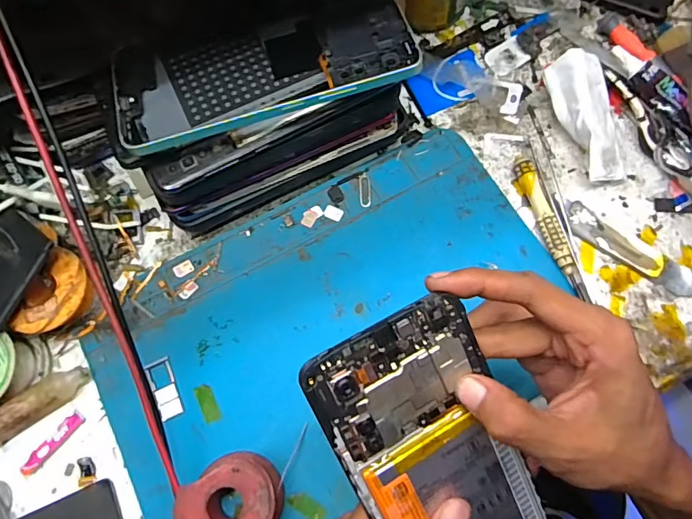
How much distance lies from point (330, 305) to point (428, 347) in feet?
0.414

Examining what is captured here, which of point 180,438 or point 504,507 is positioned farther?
point 180,438

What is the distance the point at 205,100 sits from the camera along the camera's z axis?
272mm

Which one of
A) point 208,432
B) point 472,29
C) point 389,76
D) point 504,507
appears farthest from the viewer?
point 472,29

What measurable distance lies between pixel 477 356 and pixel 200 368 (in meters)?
0.186

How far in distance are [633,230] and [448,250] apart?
133 millimetres

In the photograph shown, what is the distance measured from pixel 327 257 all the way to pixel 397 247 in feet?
0.161

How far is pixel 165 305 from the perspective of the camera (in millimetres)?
317

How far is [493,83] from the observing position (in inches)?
13.79

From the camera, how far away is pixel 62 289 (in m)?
0.296

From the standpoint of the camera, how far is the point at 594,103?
0.312m

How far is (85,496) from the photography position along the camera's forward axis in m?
0.281

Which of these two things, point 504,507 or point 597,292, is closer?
point 504,507

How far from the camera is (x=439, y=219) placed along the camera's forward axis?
319 mm

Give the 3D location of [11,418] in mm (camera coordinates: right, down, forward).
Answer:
(-194, 94, 286)

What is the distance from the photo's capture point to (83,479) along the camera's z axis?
0.285 m

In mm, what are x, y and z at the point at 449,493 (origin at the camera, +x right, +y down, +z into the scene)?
(46, 103, 191)

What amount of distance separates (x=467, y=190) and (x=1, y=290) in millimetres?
298

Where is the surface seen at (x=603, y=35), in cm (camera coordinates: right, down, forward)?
(21.0, -18.2, 36.0)

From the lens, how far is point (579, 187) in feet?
1.048

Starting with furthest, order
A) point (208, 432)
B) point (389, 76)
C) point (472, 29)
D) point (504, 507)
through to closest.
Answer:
point (472, 29), point (208, 432), point (389, 76), point (504, 507)

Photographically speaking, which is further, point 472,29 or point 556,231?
point 472,29

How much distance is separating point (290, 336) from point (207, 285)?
0.223 ft
